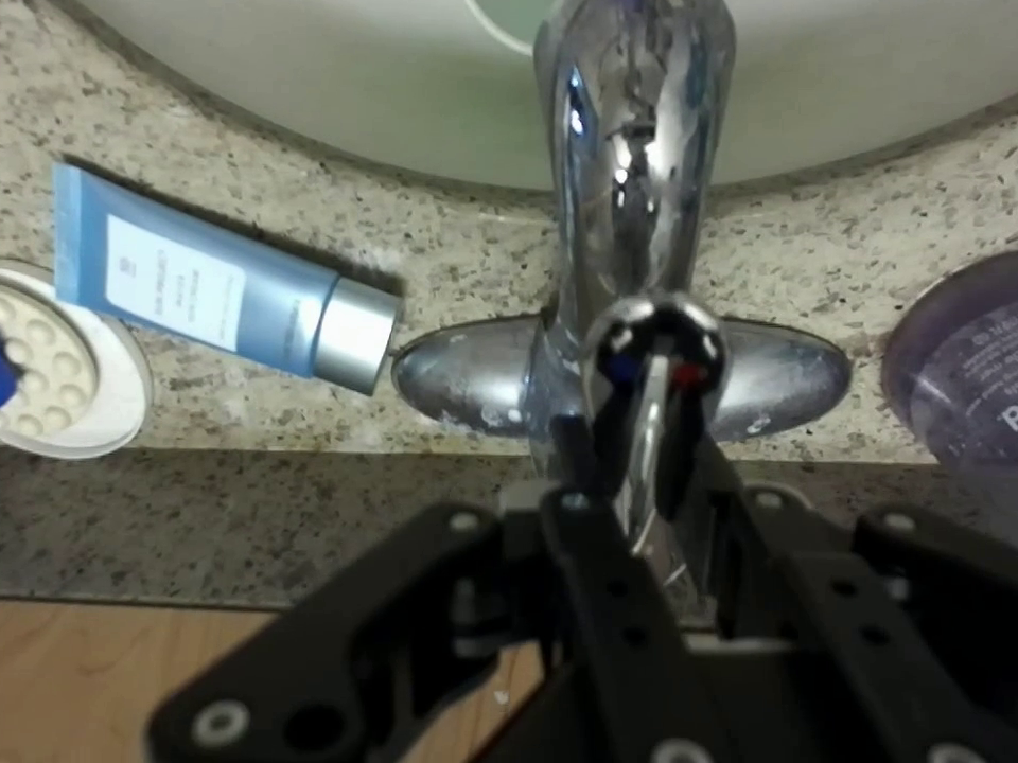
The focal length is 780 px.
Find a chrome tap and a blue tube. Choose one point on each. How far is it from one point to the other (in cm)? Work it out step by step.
Chrome tap: at (635, 179), depth ~ 16.2 cm
Blue tube: at (199, 277), depth ~ 25.4 cm
Offset in the image plane ~ 12.4 cm
Depth offset = 25.4 - 16.2 = 9.2 cm
Total distance = sqrt(offset in the image plane**2 + depth offset**2) = sqrt(12.4**2 + 9.2**2) = 15.4 cm
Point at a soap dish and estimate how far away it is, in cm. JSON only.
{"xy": [53, 366], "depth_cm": 29.1}
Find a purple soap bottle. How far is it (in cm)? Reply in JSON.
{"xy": [1017, 360], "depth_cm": 21.9}
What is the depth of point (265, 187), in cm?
25.2
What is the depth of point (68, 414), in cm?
30.4
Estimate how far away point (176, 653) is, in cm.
24.6
